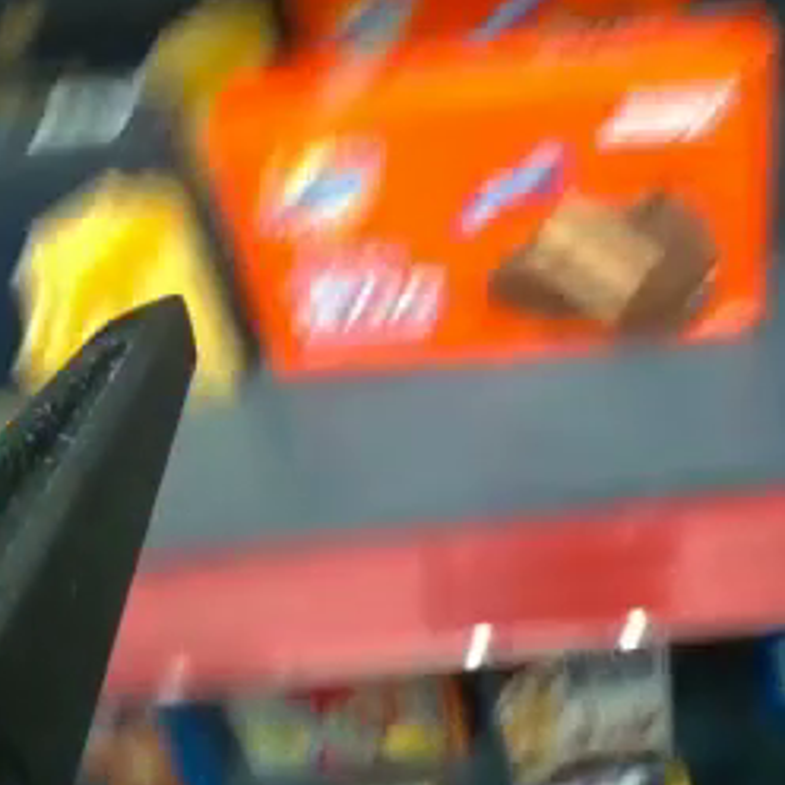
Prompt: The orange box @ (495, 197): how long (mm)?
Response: The longest measurement of the orange box @ (495, 197) is around 174 mm.

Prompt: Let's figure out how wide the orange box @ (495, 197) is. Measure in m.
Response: In reality, the orange box @ (495, 197) is 0.104 m wide.

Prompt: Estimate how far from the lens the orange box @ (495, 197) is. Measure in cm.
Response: The estimated depth of the orange box @ (495, 197) from the camera is 32.6 cm.

